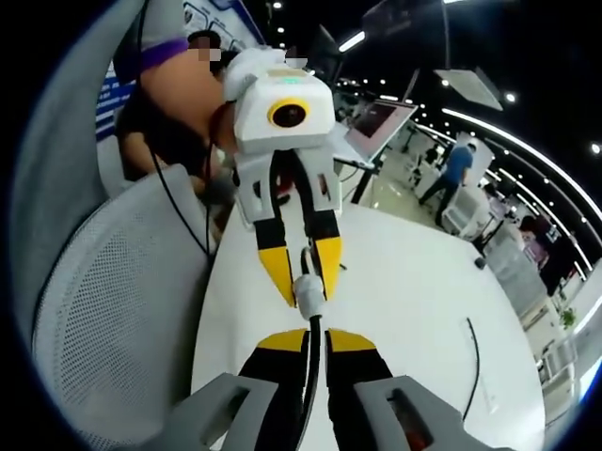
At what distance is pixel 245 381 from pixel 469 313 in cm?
64.2

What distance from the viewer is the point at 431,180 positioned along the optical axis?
3.448m

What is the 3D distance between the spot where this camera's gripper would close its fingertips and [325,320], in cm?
18.7

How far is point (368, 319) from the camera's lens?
1.047 feet

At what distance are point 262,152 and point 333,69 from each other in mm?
1536

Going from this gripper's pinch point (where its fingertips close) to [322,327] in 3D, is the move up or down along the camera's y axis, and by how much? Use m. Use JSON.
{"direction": "down", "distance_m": 0.082}

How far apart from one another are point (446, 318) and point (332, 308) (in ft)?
1.028

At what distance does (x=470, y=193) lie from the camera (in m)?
1.957

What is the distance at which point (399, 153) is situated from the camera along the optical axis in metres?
4.796

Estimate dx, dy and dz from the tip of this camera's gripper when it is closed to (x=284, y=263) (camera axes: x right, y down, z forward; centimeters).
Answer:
(-2.3, -4.0, 2.0)

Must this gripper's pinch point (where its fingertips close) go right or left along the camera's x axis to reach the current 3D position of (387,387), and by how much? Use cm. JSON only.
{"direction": "right", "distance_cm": 2.2}

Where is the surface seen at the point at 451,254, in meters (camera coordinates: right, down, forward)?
(0.576, 0.081, 0.660)

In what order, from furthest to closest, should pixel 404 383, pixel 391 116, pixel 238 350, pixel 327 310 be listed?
pixel 391 116 → pixel 327 310 → pixel 238 350 → pixel 404 383

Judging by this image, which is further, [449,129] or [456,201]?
[449,129]

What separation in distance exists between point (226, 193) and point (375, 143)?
0.722m

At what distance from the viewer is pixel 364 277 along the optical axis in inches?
15.74

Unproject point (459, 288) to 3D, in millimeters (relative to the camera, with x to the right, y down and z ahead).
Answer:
(480, 175, 492)

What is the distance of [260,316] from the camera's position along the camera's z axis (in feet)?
0.874

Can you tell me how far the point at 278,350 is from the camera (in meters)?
0.077

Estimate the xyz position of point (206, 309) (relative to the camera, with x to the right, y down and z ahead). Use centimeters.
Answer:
(-14.7, 10.7, 24.2)

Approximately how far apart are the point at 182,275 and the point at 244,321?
10.9 centimetres

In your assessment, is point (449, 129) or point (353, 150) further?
point (449, 129)

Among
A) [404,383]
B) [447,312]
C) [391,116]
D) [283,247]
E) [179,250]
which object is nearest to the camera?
[404,383]

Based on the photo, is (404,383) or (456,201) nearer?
(404,383)

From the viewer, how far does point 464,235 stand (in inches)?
82.27

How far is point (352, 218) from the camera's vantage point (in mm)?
577

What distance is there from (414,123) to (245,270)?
6.276 meters
